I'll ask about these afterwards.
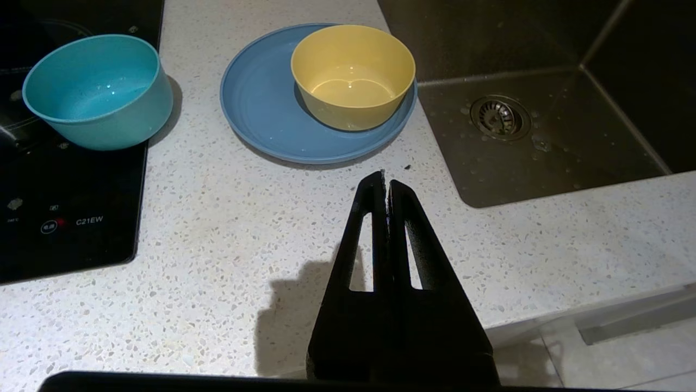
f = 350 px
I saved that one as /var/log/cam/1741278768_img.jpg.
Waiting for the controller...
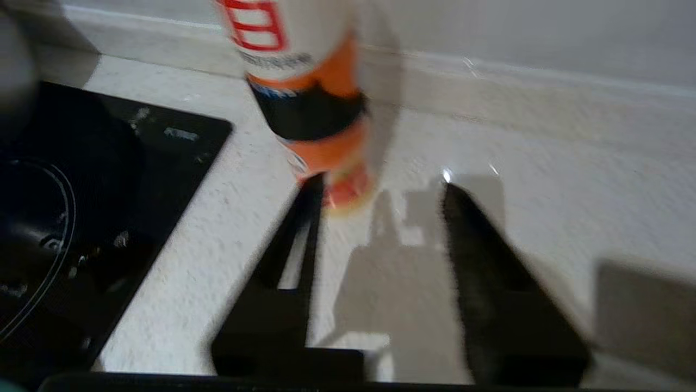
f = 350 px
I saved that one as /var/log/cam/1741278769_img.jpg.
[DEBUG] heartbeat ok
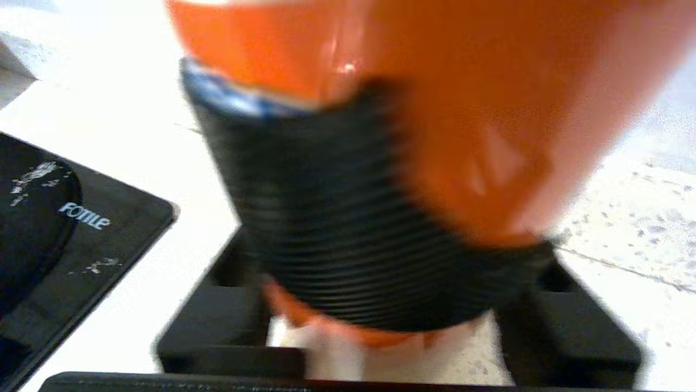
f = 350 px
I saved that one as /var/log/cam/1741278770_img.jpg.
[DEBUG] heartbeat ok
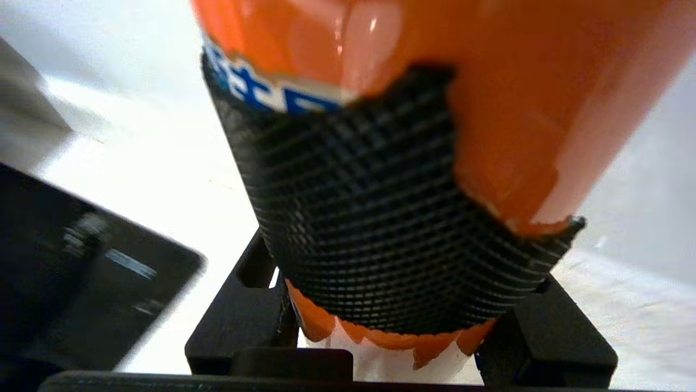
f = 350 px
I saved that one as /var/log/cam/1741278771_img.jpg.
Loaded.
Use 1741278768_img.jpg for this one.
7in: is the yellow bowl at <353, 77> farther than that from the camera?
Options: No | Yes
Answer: Yes
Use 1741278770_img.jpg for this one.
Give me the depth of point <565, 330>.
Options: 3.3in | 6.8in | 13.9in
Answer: 3.3in
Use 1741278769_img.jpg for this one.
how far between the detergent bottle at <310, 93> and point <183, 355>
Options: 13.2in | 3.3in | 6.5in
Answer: 6.5in
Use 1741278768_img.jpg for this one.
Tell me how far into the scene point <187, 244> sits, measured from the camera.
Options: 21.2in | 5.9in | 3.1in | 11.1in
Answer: 11.1in
